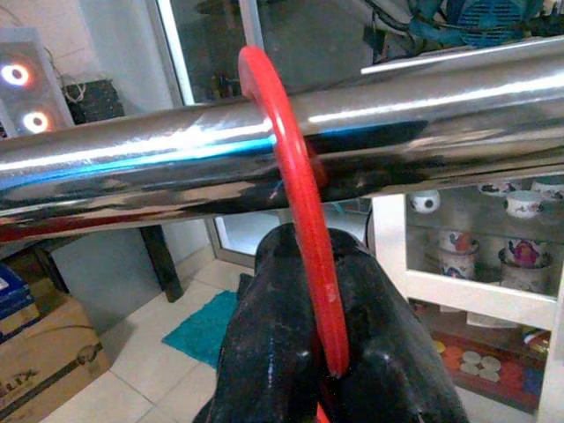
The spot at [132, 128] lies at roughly 9.8 cm from the camera.
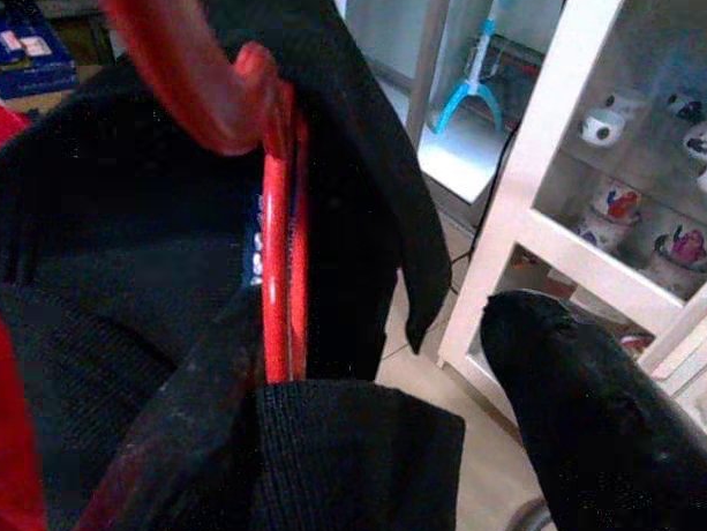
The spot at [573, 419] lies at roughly 6.9 cm from the camera.
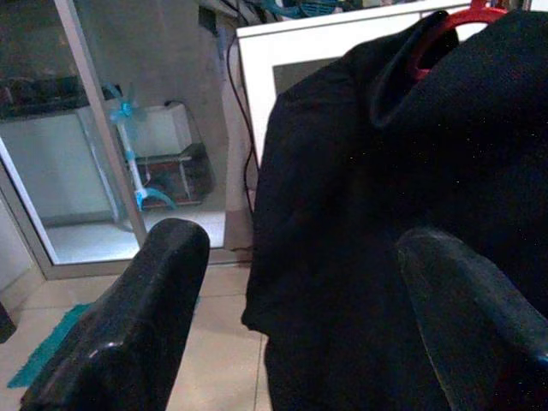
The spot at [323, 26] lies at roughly 68.1 cm from the camera.
